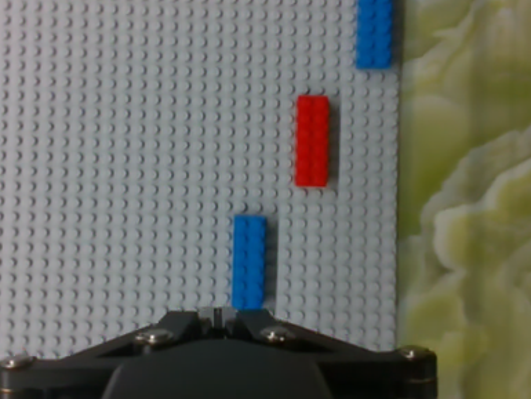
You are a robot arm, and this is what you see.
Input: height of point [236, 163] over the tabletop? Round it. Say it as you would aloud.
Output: zero centimetres
